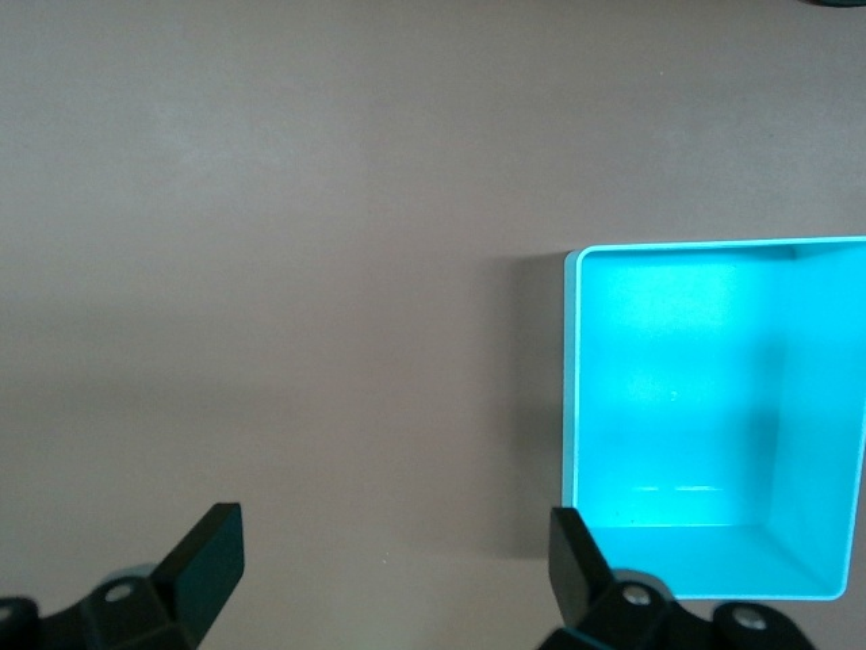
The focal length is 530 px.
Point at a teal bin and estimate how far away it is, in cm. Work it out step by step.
Location: (717, 352)
Endpoints: (714, 243), (714, 597)
Apparent size = 597 - 243 = 354 px
Physical size ≈ 32.8 cm
Depth = focal length · physical size / apparent size = 530 · 32.8 / 354 = 49.1 cm
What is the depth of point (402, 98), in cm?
49.5
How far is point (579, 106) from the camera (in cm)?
48.9
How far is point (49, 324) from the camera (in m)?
0.556
